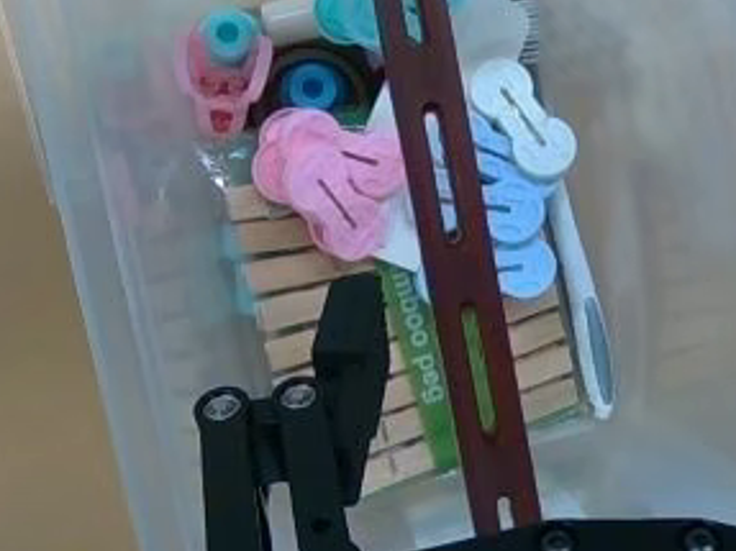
Query: closer to camera: the spot at pixel (229, 477) or the spot at pixel (226, 114)?
Result: the spot at pixel (229, 477)
Query: Distance from camera to the spot at pixel (275, 365): does it exceed 0.3m? Yes or no?
Result: yes
Query: distance from camera to the spot at pixel (19, 155) in meters?
Result: ~0.427m
Query: Estimate the camera's range to the spot at pixel (619, 485). Measure in meters.
Result: ~0.433m
Query: How much is the distance from the spot at pixel (229, 477) to the spot at pixel (226, 114) in meters?
Result: ~0.286m
Query: What's the depth of the spot at pixel (119, 536) in this frame in meters?
Result: ~0.444m
